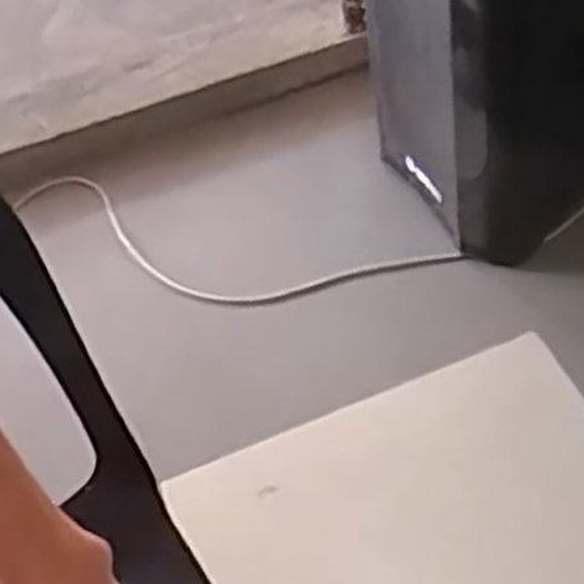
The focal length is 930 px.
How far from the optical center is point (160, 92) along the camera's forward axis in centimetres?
183.4

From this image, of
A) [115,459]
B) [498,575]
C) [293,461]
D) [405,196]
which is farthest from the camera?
[405,196]

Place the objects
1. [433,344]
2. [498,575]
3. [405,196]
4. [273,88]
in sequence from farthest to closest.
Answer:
[273,88] > [405,196] > [433,344] > [498,575]

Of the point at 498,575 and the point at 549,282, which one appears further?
the point at 549,282

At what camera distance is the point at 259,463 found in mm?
1335

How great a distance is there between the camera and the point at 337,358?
4.980ft

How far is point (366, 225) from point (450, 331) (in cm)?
32.0

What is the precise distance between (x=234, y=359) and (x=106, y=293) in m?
0.243

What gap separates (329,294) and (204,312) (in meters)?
0.208

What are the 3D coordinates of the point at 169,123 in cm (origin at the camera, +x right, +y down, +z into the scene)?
(-24.0, -33.0, 182.1)

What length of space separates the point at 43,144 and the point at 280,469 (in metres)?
0.895

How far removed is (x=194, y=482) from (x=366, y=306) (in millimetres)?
390

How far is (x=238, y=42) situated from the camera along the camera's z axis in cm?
180.9

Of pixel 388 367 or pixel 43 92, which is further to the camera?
pixel 43 92

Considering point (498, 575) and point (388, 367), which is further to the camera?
point (388, 367)

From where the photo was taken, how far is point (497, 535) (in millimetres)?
1241

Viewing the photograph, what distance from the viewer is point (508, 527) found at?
1244 millimetres

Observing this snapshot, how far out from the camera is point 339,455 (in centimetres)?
133.3

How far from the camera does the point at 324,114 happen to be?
1.782 m

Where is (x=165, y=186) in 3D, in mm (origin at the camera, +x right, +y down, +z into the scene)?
(-239, -201, 1774)

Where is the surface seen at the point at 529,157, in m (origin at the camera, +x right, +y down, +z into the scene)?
(0.372, -0.210, 1.429)

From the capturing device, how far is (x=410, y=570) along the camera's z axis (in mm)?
1232

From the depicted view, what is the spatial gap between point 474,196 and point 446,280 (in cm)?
15.0
